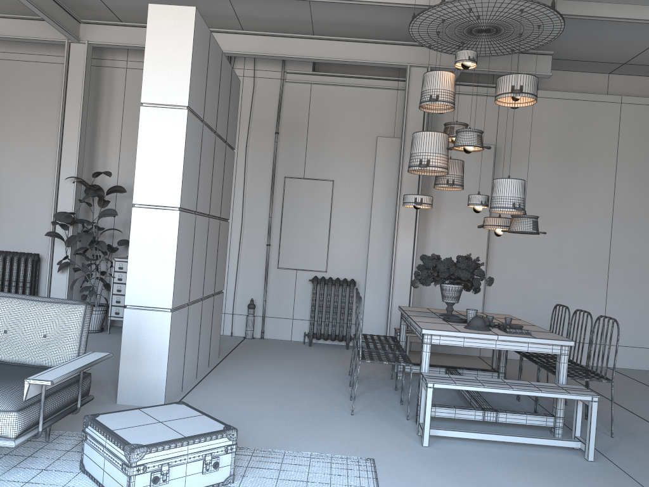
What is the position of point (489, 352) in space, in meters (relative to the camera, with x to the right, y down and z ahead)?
(2.36, 1.55, 8.04)

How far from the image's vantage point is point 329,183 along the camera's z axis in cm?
811

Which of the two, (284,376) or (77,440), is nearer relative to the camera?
(77,440)

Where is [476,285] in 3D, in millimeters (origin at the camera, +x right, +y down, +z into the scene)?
(1477, 408, 5445)

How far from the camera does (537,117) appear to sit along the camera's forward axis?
8046mm

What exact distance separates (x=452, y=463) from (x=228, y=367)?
3.01 meters

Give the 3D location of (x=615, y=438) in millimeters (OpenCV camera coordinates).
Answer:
(2413, 1615, 4657)

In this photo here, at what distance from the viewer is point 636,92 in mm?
8463

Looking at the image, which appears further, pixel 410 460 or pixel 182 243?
pixel 182 243

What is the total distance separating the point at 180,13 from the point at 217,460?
342 centimetres

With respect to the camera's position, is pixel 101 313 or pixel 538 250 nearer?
pixel 101 313

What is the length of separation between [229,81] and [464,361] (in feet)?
15.4

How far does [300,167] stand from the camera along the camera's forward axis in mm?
8138

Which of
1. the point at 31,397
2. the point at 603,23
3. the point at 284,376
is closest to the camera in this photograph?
the point at 31,397

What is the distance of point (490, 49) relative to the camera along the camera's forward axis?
20.0 feet

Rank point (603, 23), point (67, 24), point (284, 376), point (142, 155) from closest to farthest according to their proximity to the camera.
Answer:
1. point (142, 155)
2. point (284, 376)
3. point (603, 23)
4. point (67, 24)

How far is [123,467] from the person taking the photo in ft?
9.28

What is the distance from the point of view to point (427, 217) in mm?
7915

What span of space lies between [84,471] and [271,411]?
5.71ft

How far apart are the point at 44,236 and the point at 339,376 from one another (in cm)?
500

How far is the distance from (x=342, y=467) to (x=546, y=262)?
5.52 metres

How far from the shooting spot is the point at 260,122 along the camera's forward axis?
26.8ft

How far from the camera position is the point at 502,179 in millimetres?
4958
